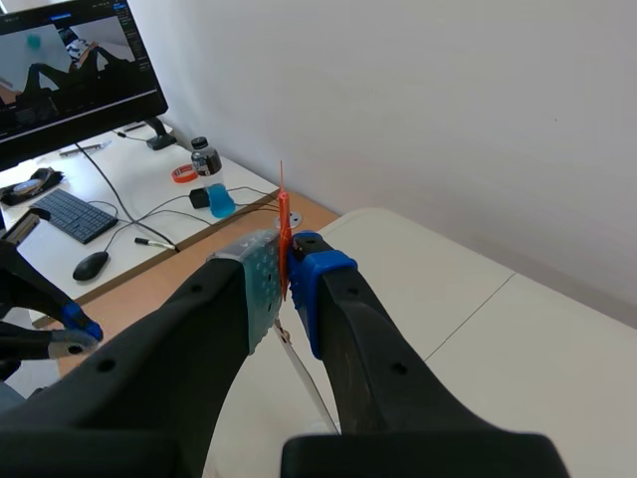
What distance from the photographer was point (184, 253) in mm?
992

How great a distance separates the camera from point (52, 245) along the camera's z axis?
109.7 centimetres

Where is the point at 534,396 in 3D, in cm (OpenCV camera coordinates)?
(20.4, 15.5, 37.3)

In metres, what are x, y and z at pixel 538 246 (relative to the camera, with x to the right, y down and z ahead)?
(0.337, 0.015, 0.609)

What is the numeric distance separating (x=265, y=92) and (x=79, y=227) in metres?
0.67

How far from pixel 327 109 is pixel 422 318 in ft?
1.78

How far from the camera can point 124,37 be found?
118.3 cm

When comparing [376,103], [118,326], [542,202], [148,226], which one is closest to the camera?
[542,202]

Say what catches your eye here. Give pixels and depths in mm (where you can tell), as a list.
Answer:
- monitor (75, 71): 1148 mm
- orange handle (282, 223)
- table (519, 349): 414 mm
- keyboard (75, 215): 1188 mm

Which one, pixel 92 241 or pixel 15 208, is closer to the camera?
pixel 92 241

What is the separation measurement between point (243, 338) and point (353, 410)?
0.04 m

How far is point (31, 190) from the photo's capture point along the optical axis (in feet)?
4.44

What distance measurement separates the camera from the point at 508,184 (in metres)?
0.60

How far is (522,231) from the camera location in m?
0.62

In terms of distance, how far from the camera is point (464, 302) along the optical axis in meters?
0.47

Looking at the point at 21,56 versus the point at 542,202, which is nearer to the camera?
the point at 542,202

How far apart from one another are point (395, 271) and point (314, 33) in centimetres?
51.6

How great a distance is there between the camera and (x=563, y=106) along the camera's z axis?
1.583 feet
